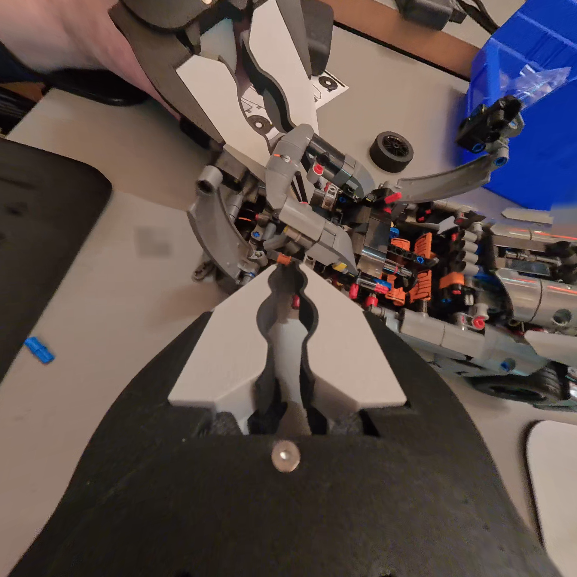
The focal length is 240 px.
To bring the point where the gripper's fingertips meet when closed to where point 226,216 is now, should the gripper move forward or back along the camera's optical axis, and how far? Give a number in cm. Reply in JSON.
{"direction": "back", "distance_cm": 3.0}

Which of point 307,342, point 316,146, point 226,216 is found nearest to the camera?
point 307,342

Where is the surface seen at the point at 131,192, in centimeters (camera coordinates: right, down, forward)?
(-11.6, -7.1, 17.9)

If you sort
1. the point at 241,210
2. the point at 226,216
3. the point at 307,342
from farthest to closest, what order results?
the point at 241,210 → the point at 226,216 → the point at 307,342

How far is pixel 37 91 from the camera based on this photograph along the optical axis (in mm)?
199

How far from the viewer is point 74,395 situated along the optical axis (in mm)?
129

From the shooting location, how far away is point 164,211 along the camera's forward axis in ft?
0.59

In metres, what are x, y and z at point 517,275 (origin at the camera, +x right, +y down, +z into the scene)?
(0.125, -0.007, 0.132)

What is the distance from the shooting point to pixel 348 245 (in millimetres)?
136

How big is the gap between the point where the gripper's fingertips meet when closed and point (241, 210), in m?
0.06

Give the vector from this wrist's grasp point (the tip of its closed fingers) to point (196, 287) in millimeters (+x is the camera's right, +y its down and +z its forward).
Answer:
(-63, 14, 12)

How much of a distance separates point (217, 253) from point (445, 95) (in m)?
0.42

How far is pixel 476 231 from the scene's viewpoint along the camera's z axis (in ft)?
0.52

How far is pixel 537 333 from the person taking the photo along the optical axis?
0.408 ft

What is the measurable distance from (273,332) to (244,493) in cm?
12.1

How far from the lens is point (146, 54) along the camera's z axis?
125 mm

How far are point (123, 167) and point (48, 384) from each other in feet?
0.50

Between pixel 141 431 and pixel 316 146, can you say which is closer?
pixel 141 431

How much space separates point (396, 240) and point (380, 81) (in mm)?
266

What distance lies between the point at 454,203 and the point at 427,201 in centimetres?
2.3

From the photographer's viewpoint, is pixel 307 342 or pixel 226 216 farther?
pixel 226 216

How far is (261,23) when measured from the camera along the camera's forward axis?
13.3cm

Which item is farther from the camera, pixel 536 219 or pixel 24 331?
pixel 536 219

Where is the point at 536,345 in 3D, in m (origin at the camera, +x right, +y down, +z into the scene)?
(0.127, 0.029, 0.123)

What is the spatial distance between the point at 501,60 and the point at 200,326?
489 mm

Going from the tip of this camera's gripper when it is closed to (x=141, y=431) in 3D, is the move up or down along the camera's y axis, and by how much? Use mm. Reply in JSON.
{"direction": "down", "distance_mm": 48}

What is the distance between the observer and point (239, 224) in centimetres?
17.3
